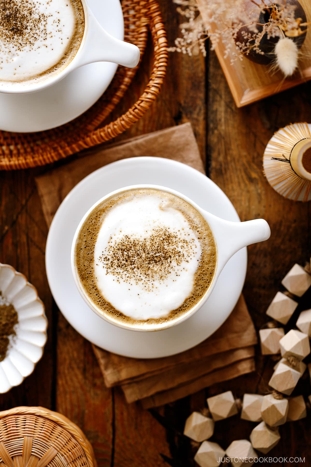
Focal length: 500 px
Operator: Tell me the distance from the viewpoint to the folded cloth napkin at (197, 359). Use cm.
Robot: 41.1 centimetres
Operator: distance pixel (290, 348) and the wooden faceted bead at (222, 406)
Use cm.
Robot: 7.5 centimetres
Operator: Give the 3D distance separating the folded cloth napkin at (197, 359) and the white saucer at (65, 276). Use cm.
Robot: 13.0 centimetres
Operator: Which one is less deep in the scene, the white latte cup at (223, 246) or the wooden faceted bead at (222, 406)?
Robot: the white latte cup
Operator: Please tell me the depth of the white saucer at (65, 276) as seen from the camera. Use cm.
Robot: 37.6 centimetres
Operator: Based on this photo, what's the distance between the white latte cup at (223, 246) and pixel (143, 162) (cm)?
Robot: 9.1 centimetres
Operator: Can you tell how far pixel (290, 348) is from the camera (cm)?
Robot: 39.3 centimetres
